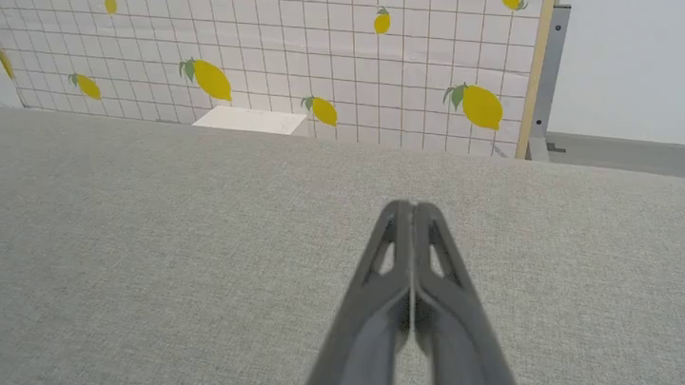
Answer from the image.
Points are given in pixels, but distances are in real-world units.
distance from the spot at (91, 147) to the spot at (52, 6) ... 31.6 in
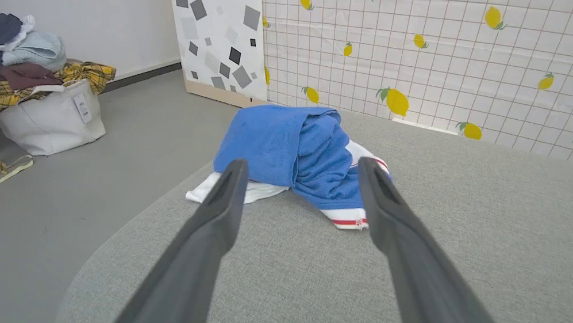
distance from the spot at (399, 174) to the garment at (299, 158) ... 5.9 in
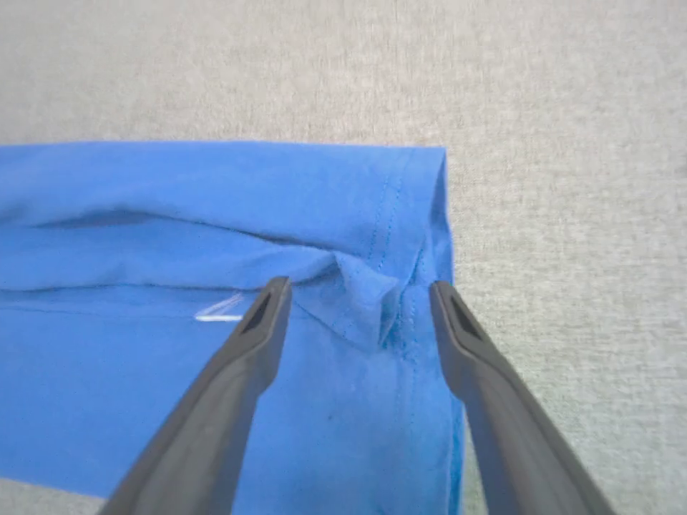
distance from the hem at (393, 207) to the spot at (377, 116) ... 2.3 in
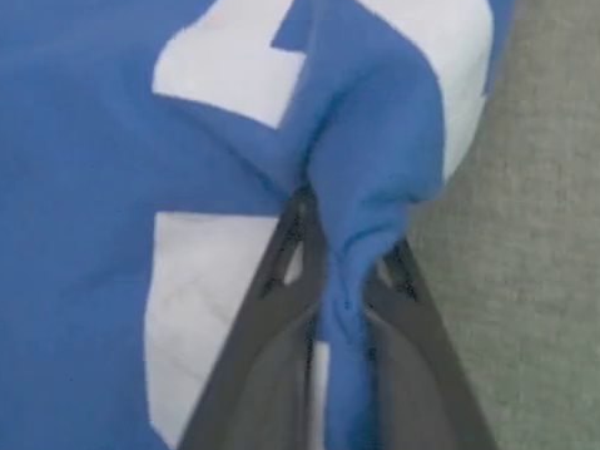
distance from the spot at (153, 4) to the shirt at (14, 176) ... 2.0 in
